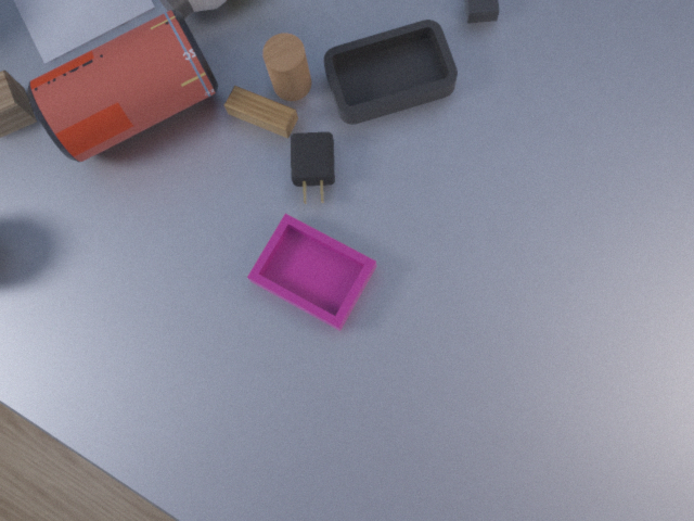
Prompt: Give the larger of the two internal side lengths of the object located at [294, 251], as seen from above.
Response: 6.3 cm.

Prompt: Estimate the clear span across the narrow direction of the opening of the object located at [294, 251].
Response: 4.2 cm.

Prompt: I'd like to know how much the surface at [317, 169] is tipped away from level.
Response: 2°.

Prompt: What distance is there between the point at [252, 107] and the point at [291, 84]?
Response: 3.5 cm.

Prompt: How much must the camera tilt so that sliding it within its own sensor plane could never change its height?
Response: 14°.

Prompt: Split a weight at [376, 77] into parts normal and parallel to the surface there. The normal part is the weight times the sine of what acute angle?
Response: 90°.

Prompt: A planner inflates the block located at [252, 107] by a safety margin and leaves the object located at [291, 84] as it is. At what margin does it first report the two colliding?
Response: 1.0 cm.

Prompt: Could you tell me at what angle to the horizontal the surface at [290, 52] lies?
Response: 0°.

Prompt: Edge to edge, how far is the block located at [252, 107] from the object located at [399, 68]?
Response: 3.0 cm.

